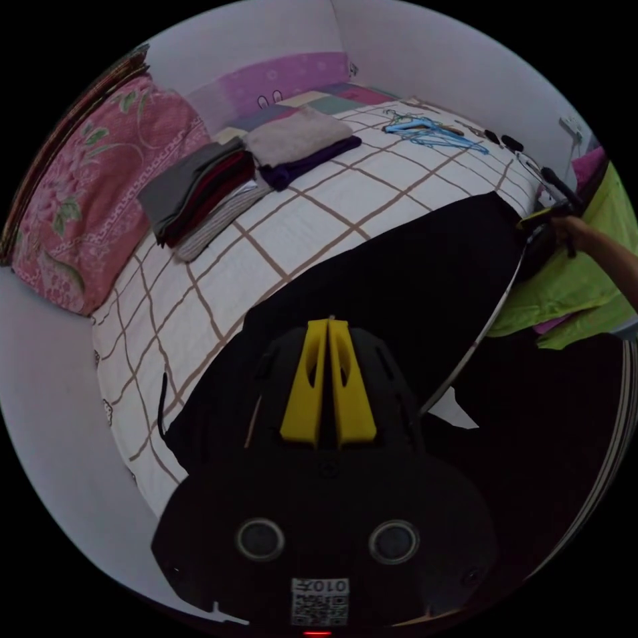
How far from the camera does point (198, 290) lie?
474 millimetres

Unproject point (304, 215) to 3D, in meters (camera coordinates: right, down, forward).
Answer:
(-0.039, -0.289, 0.479)

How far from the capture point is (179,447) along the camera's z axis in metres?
0.318

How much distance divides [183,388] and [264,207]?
569 mm

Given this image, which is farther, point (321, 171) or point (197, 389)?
point (321, 171)

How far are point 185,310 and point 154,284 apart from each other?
10.09 inches

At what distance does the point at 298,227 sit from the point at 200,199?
291 millimetres

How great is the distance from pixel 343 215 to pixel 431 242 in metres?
0.235

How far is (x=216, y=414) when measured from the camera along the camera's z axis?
33.2cm

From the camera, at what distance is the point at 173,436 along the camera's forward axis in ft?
1.072

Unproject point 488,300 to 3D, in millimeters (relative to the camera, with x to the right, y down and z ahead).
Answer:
(397, -46, 332)

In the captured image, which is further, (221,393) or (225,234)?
(225,234)

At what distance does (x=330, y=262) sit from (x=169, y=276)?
562 mm

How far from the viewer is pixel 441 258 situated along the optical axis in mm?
374

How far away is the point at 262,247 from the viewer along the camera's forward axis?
470 mm

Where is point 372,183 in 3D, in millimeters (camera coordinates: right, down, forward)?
(165, -421, 484)

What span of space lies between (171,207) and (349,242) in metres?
0.492

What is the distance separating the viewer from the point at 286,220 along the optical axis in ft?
1.589

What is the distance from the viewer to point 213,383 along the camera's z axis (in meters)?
0.357

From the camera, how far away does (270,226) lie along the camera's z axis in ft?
1.601
